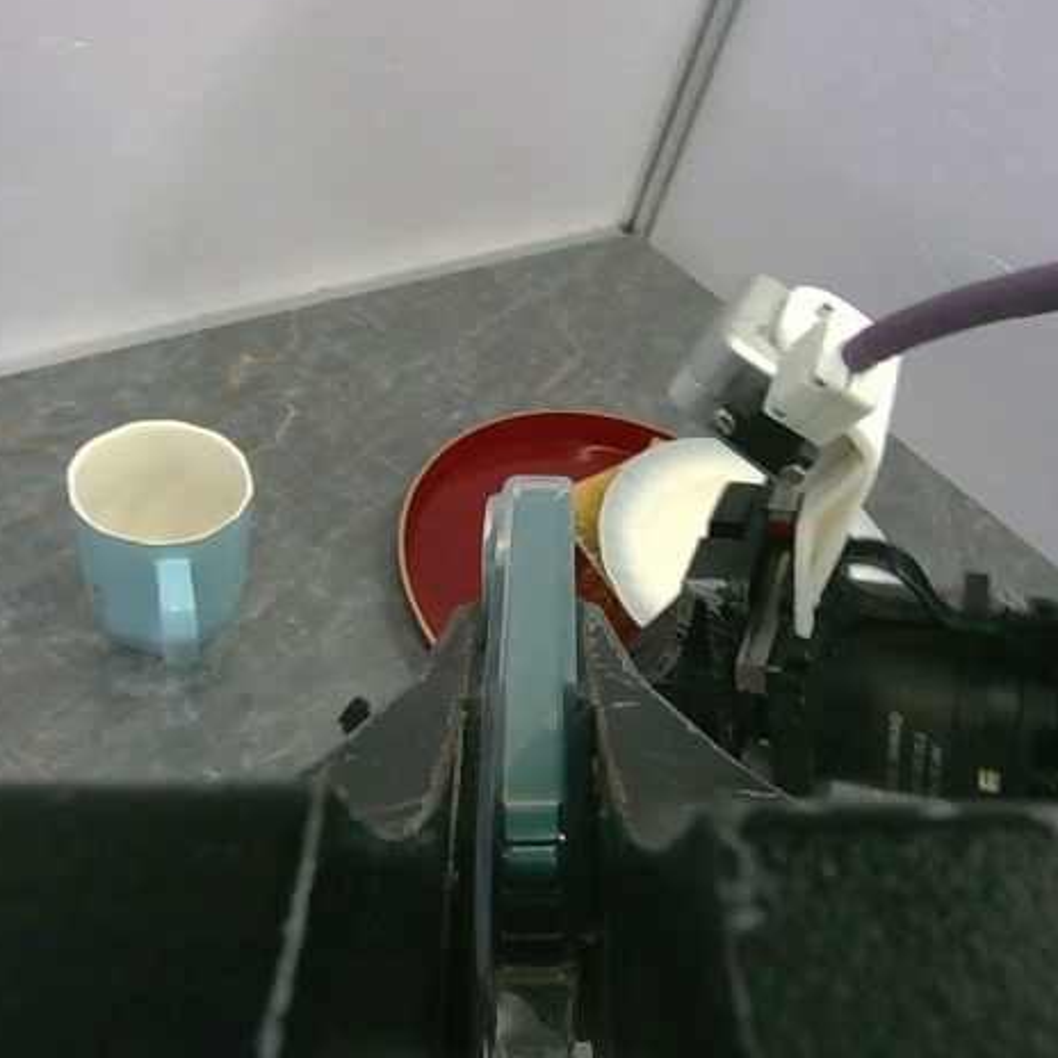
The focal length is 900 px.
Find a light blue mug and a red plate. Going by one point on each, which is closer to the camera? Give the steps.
Light blue mug: pixel (158, 486), depth ≈ 45.4 cm
Red plate: pixel (534, 443), depth ≈ 67.8 cm
Comparison: 45.4 < 67.8
Answer: light blue mug
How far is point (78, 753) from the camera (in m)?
0.438
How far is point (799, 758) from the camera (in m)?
0.219
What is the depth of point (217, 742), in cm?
46.1
